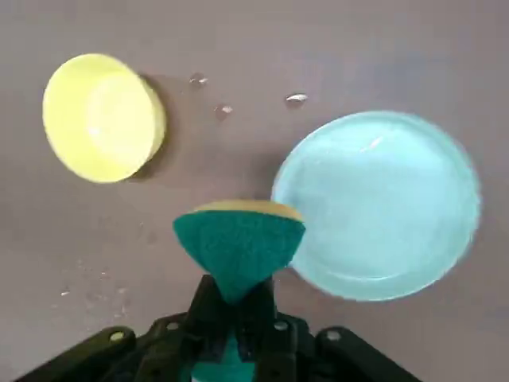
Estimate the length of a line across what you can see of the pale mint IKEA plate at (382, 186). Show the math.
True size ≈ 18.2 cm
Edge pixels: (353, 114), (405, 294)
Apparent size = √((405 - 353)² + (294 - 114)²) = 187 px
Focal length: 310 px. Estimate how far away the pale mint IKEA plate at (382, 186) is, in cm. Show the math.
Distance = focal length × true size / apparent size = 310 × 18.2 / 187 = 30.2 cm
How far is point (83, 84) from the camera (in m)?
0.310
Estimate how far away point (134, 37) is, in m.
0.311
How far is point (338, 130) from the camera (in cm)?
28.5
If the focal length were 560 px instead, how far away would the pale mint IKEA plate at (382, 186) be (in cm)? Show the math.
Distance = focal length × true size / apparent size = 560 × 18.2 / 187 = 54.5 cm
